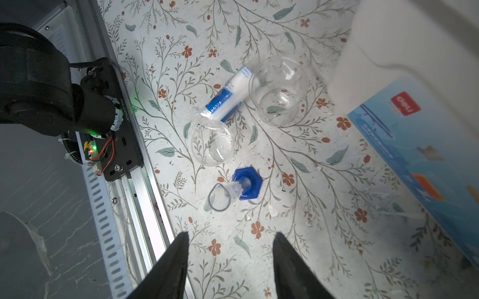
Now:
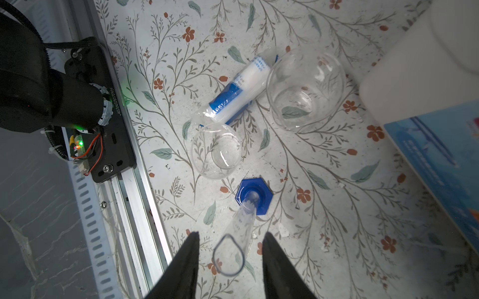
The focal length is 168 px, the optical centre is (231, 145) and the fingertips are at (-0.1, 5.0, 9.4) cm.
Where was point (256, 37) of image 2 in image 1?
[243, 52]
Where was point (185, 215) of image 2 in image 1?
[187, 204]
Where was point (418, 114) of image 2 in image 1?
[363, 101]
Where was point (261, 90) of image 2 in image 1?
[248, 93]
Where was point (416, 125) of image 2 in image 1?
[364, 111]
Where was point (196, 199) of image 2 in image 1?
[197, 190]
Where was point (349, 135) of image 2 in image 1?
[322, 126]
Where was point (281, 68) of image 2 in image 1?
[263, 75]
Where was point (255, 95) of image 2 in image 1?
[243, 98]
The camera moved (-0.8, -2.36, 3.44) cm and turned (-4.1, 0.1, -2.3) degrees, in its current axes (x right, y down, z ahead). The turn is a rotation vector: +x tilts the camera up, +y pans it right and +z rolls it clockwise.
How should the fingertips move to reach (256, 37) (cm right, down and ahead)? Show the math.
Same point in image 1: (243, 52)
Lens distortion: small
Without the rotation = (243, 52) rotated by (4.1, -0.1, 2.3) degrees = (247, 36)
Disparity in x = 247 - 256 = -9 px, too small to triangulate
Depth by eye ≈ 21.2 cm
Right of the camera ≈ 3.3 cm
Down from the camera ≈ -12.8 cm
Offset = (right, down, depth) - fingertips = (3.3, -12.8, 21.2) - (-0.1, 5.0, 9.4) = (3.4, -17.8, 11.8) cm
Between the fingers? no
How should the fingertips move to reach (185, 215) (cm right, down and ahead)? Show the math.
Same point in image 1: (187, 204)
Lens distortion: small
Without the rotation = (187, 204) rotated by (4.1, -0.1, 2.3) degrees = (186, 189)
Disparity in y = 189 - 215 = -26 px
Pixels from centre = 189 - 145 = 44 px
Depth = (focal length · move down - pixels from centre · move ahead) / disparity = (168 · (-2.36) - 44 · 3.44) / (-26) = (-396.48 - 151.36) / (-26) = -547.84 / (-26) = 21.1 cm
Right of the camera ≈ -5.7 cm
Down from the camera ≈ 8.2 cm
Offset = (right, down, depth) - fingertips = (-5.7, 8.2, 21.1) - (-0.1, 5.0, 9.4) = (-5.6, 3.2, 11.7) cm
Between the fingers? no
